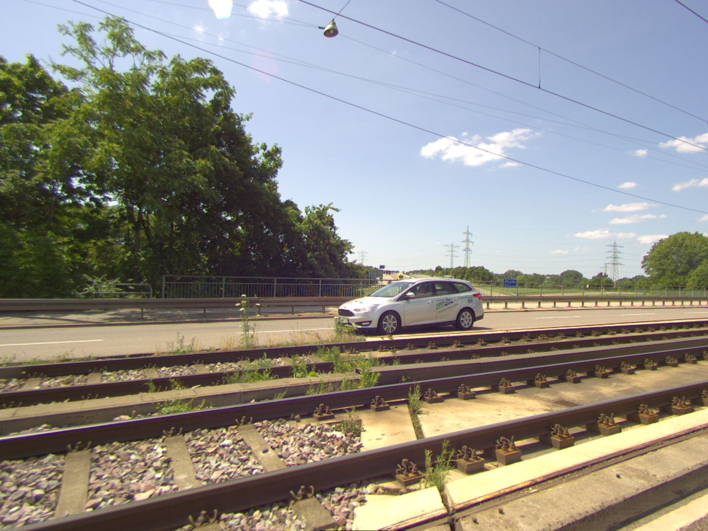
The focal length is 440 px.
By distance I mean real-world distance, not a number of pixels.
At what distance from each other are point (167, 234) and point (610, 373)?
15.6m

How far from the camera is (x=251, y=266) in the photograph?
24.6 meters

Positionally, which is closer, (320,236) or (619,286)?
(320,236)

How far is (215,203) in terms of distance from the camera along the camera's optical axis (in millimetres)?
21088

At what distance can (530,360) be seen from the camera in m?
6.95

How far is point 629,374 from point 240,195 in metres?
18.1

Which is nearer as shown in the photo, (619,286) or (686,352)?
(686,352)

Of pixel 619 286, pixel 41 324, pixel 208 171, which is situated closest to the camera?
pixel 41 324

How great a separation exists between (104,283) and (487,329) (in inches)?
579

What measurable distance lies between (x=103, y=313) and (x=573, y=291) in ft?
96.7

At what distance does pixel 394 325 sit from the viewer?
11.7 meters

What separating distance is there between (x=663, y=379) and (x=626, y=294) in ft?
83.9

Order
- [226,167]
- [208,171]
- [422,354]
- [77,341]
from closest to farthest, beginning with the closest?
[422,354] < [77,341] < [208,171] < [226,167]

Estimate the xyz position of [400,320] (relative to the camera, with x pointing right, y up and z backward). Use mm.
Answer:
(1211, -1378, -11397)

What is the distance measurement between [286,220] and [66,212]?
1254 centimetres

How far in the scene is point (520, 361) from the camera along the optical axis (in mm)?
6978

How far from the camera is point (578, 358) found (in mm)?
7727

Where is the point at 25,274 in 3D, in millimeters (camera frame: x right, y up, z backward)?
(-11802, -298, -15823)

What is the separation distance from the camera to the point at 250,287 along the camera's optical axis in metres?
24.5

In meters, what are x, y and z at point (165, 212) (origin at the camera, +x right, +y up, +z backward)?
(-7.36, 1.99, -17.12)

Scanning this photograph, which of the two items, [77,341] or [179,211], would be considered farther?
[179,211]

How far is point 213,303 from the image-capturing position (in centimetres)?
1538

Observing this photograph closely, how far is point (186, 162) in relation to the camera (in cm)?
1741
